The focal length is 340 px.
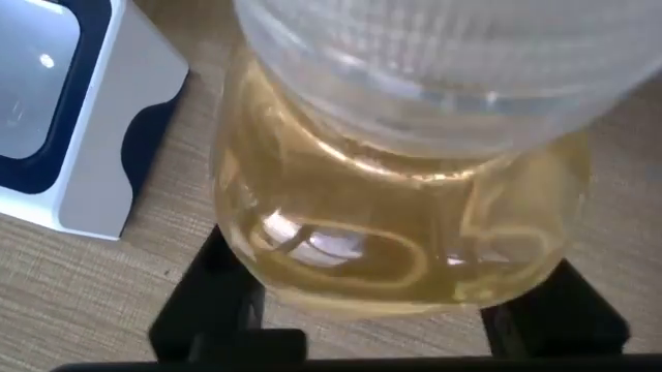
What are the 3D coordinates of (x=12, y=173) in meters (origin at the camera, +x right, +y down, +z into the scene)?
(-0.127, -0.004, 0.133)

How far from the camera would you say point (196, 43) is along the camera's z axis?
20.6cm

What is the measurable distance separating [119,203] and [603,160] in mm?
278

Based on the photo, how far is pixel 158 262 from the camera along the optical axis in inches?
7.09

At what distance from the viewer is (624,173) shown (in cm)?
20.3

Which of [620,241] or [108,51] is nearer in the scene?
[108,51]

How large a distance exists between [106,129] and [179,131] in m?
0.043

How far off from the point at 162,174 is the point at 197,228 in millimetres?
37

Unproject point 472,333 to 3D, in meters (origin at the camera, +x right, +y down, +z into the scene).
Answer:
(0.077, 0.082, 0.183)

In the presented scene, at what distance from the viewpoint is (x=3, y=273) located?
176mm

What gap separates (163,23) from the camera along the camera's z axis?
0.208m

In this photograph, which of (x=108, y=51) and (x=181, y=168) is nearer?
(x=108, y=51)

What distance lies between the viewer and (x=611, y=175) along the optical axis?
0.202 m

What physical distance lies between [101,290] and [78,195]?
60 mm

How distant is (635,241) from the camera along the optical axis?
19.6 centimetres

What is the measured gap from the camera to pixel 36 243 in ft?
0.589

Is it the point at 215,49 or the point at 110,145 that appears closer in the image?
the point at 110,145

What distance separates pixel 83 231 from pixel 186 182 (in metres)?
0.054

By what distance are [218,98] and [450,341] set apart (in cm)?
18.9

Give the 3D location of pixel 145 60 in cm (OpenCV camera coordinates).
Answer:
(-9.2, -6.1, 16.6)

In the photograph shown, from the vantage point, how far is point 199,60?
8.02 inches
